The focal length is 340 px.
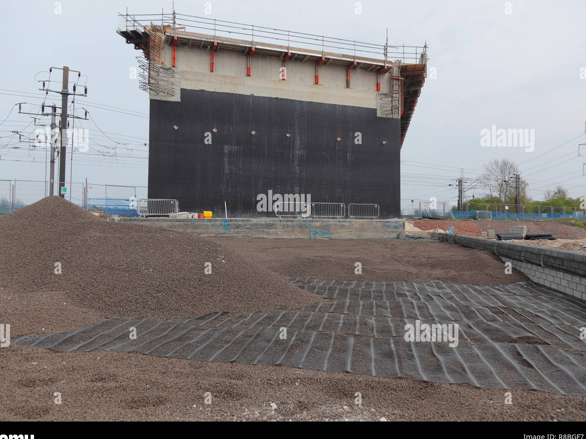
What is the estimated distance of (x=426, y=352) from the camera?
377cm

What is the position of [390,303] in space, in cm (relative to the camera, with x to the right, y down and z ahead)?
(172, 149, 612)

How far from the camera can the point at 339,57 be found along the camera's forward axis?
76.8 feet

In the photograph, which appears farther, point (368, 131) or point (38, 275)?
point (368, 131)

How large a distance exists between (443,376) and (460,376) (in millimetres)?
150

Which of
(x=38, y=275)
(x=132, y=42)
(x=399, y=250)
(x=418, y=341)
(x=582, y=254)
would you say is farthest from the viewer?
(x=132, y=42)

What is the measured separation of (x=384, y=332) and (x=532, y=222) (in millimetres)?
36971

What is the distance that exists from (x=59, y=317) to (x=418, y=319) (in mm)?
4962

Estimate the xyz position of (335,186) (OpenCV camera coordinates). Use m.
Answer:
(2.84, -2.26, 23.44)

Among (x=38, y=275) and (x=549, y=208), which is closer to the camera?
(x=38, y=275)

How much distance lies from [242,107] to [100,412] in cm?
2157

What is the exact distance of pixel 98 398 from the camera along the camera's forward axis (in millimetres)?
2571

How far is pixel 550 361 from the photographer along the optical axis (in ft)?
11.5

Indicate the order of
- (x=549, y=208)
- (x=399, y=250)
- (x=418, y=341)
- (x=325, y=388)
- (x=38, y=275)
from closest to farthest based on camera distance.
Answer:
(x=325, y=388) < (x=418, y=341) < (x=38, y=275) < (x=399, y=250) < (x=549, y=208)

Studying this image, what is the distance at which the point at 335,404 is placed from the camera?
2.65 metres

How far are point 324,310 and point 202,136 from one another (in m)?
18.1

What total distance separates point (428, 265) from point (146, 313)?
797 centimetres

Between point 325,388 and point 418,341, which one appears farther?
point 418,341

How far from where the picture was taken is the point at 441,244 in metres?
15.4

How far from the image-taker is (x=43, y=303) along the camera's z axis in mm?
4552

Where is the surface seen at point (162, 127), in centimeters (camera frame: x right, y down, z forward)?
(-781, -550, 2048)

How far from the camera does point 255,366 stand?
10.9 ft

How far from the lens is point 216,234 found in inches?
722
